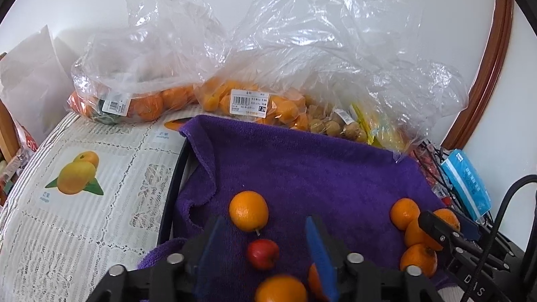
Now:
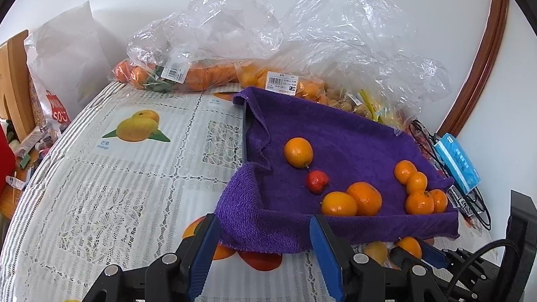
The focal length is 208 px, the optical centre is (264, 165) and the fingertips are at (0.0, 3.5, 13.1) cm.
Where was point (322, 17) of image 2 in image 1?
[284, 13]
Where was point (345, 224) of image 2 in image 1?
out of view
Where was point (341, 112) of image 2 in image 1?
[322, 137]
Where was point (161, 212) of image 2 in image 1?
[87, 285]
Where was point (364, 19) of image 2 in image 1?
[343, 8]
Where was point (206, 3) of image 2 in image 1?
[138, 15]
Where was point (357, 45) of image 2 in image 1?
[334, 48]
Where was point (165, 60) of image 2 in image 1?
[106, 90]
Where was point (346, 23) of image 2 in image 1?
[314, 16]
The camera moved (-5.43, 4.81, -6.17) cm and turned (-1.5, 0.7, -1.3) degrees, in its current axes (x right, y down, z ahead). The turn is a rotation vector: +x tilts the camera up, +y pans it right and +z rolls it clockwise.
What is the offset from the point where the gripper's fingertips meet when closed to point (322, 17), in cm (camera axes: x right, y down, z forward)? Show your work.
Same point in image 1: (284, 13)
Lens distortion: too large to triangulate
Depth by eye ≈ 20.4 cm
Right of the camera ≈ 7.2 cm
Down from the camera ≈ -18.5 cm
From the fingertips = (right, down, depth) - fingertips = (7.2, -18.5, 20.4) - (0.0, 3.5, 13.1) = (7.2, -22.0, 7.3) cm
Would closing now pinch that exact spot? no
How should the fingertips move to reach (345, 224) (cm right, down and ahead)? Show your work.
Same point in image 1: out of view, so can't triangulate
Depth by eye ≈ 15.6 cm
Right of the camera ≈ 6.6 cm
Down from the camera ≈ 4.9 cm
From the fingertips = (right, down, depth) - fingertips = (6.6, 4.9, 15.6) - (0.0, 3.5, 13.1) = (6.6, 1.4, 2.5) cm
Would closing now pinch that exact spot? no
